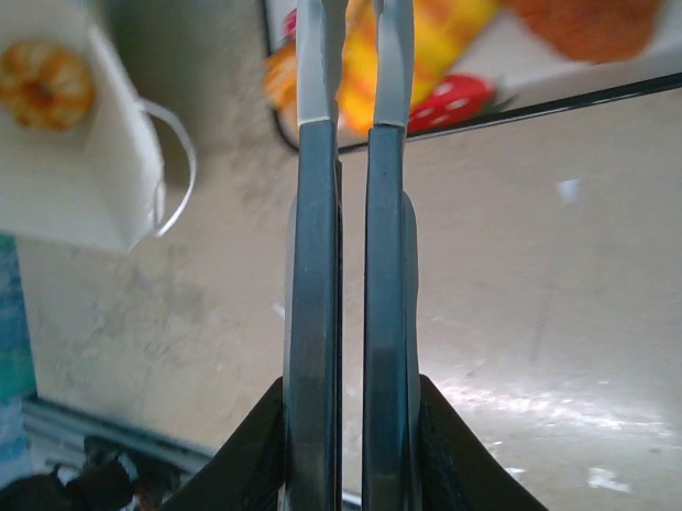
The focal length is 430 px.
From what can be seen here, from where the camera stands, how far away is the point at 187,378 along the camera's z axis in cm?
46.6

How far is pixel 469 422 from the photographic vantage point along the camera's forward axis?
0.978ft

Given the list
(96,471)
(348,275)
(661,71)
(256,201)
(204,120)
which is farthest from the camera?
(96,471)

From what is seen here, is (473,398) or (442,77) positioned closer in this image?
(442,77)

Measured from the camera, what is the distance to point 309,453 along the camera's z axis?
6.3cm

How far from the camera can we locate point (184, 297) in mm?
454

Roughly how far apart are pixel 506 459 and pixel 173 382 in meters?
0.36

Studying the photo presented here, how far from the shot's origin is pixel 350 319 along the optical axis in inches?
13.43

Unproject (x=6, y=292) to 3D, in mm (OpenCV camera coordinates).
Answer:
(-550, 61, 707)

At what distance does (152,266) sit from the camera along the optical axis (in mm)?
478

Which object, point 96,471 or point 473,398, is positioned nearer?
point 473,398

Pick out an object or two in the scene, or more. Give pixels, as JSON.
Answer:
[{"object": "round ridged bun", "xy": [43, 82]}]

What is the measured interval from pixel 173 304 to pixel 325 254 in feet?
1.41

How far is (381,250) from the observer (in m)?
0.08

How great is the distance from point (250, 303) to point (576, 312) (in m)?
0.27

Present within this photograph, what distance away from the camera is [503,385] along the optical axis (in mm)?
282

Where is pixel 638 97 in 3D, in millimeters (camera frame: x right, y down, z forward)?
(158, -84, 224)

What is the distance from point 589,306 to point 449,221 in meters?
0.10
